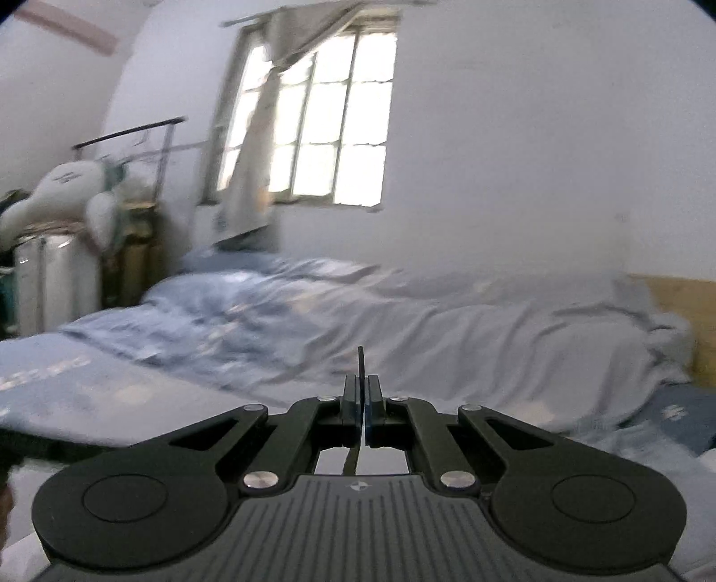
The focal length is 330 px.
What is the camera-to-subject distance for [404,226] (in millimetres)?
1375

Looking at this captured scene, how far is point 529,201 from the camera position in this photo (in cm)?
125.6

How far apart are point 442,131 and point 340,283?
0.825 meters

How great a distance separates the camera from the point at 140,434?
0.422 m

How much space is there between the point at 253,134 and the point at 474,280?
1162 mm

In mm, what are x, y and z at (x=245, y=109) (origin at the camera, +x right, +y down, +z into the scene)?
(-619, -1070, 1560)

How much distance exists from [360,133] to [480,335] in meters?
1.191

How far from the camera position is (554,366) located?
72.3cm

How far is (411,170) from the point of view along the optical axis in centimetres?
135.5

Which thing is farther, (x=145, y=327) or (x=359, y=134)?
(x=359, y=134)

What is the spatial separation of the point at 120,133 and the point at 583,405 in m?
2.391

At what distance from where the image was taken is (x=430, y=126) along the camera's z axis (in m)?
1.320

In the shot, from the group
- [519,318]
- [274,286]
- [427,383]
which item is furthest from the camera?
[274,286]

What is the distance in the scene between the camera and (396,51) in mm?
1308

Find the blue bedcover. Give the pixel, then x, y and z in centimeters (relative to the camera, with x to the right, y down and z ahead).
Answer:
(134, 394), at (-44.5, 18.2, 54.0)

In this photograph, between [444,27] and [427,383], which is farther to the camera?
[444,27]

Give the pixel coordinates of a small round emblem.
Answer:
(360, 488)

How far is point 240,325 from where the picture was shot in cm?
94.5

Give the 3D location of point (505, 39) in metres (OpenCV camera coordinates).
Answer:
(0.748, -1.336, 1.178)
